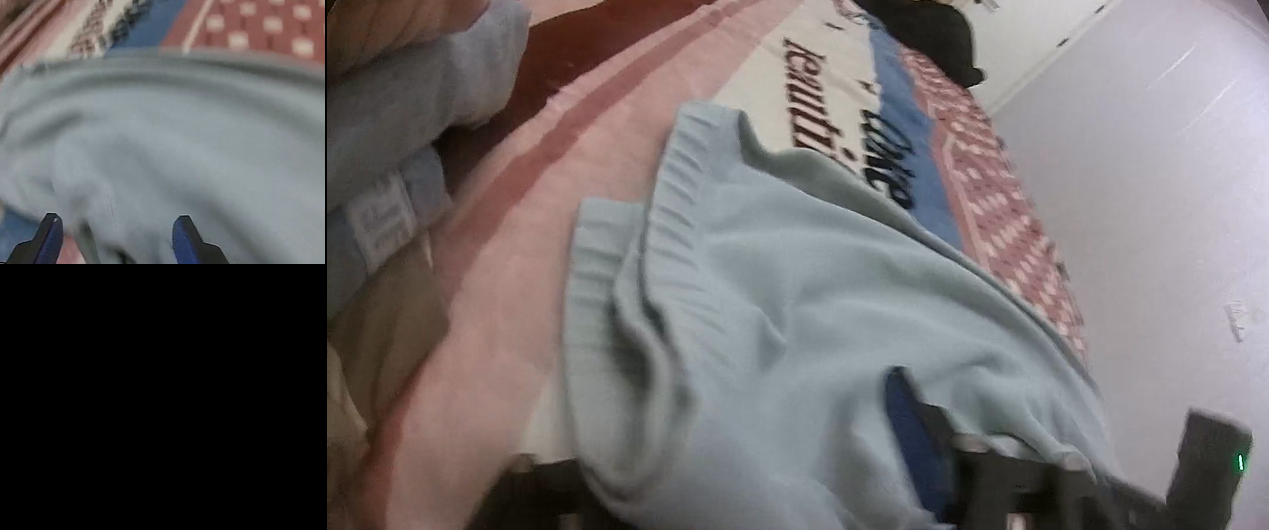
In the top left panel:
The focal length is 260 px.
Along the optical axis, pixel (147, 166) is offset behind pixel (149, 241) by 3cm.
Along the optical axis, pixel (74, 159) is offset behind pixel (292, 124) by 4cm.
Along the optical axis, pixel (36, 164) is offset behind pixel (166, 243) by 7cm.
